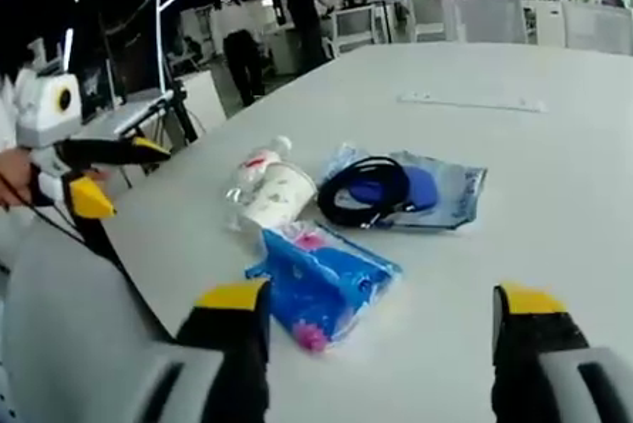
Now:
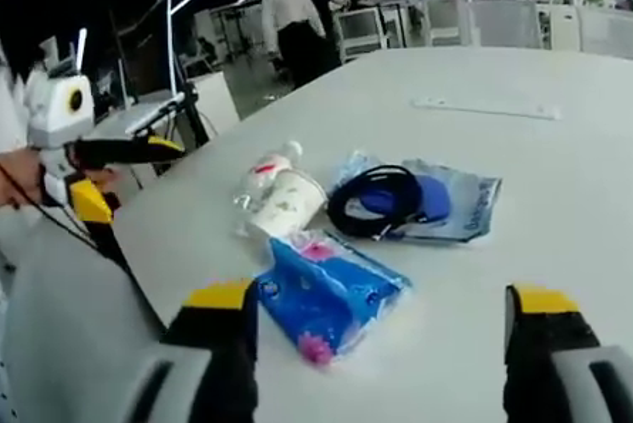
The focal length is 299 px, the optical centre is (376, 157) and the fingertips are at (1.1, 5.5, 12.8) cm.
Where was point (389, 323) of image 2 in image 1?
[381, 309]
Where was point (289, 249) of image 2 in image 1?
[281, 240]
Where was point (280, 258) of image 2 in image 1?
[273, 249]
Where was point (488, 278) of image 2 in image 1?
[475, 263]
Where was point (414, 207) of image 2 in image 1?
[402, 196]
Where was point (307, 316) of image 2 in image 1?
[301, 305]
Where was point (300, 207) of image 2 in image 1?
[291, 198]
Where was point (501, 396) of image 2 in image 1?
[489, 398]
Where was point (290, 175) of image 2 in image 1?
[280, 168]
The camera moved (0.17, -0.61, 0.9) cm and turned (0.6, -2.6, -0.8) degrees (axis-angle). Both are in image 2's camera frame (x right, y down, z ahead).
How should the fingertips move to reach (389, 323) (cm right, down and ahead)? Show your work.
In image 1: (381, 309)
Lens distortion: too large to triangulate
Depth by eye ≈ 22.3 cm
Right of the camera ≈ 1.1 cm
Down from the camera ≈ 14.0 cm
From the fingertips = (right, down, depth) − fingertips = (1.1, 14.0, 22.3) − (1.1, 5.5, 12.8) = (0.0, 8.5, 9.5) cm
Between the fingers? no
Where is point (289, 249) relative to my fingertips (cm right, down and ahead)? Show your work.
In image 1: (281, 240)
Lens distortion: small
Without the rotation = (281, 240) rotated by (-0.6, 2.6, 0.8) degrees = (294, 241)
Shift in y = 241 − 249 = -8 px, too small to triangulate
Depth by eye ≈ 26.6 cm
Right of the camera ≈ -8.3 cm
Down from the camera ≈ 8.8 cm
From the fingertips = (right, down, depth) − fingertips = (-8.3, 8.8, 26.6) − (1.1, 5.5, 12.8) = (-9.4, 3.3, 13.8) cm
Between the fingers? no
